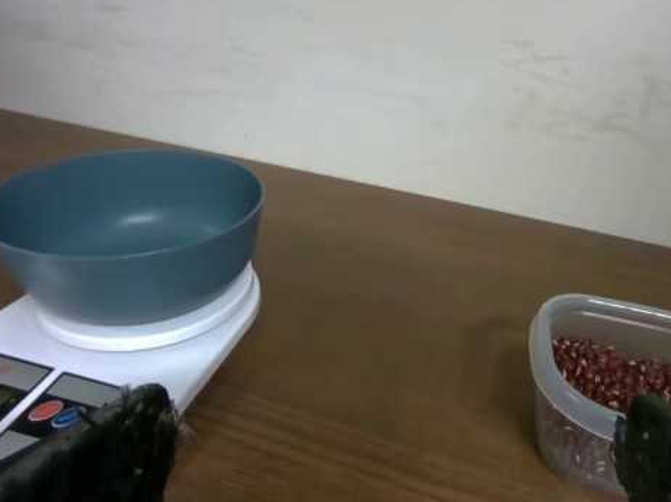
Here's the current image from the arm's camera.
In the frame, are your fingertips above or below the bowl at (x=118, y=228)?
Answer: below
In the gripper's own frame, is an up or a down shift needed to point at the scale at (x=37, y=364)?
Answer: down
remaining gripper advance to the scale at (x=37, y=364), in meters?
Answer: about 0.151 m
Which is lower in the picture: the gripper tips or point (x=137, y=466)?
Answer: point (x=137, y=466)
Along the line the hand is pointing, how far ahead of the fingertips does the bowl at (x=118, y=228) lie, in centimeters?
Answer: about 27.2 cm
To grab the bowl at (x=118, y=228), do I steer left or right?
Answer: left
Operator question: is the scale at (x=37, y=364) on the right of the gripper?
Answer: no
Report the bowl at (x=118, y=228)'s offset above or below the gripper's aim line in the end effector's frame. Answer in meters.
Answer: down by 0.077 m
